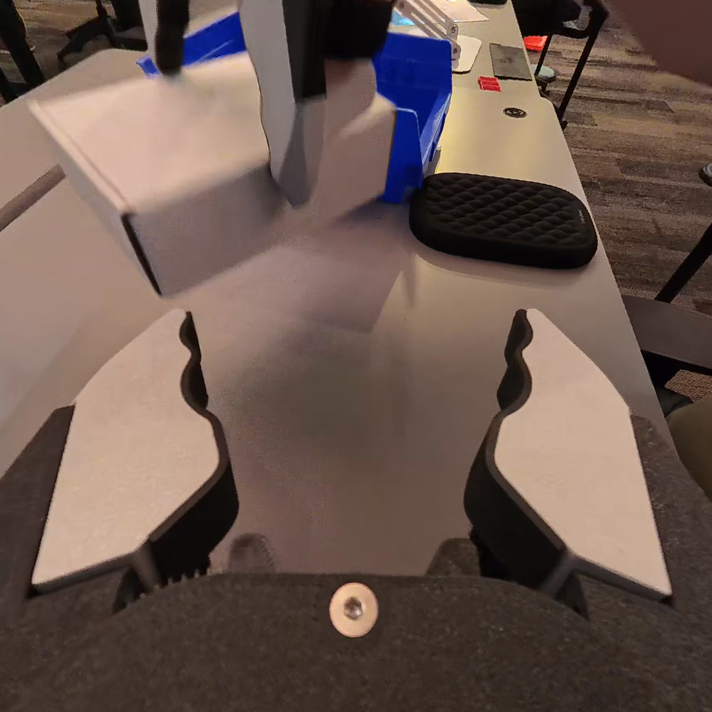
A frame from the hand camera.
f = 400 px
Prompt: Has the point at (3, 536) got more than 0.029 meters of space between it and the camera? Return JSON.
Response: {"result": true}

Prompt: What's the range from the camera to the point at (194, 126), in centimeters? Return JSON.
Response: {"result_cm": 18.7}

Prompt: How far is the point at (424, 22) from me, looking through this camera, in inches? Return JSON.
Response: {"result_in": 28.5}

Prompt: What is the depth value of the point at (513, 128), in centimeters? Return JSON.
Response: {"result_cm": 54.4}

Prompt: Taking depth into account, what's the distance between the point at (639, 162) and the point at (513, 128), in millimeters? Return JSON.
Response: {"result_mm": 1902}

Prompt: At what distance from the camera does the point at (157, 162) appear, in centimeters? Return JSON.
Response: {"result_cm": 17.0}

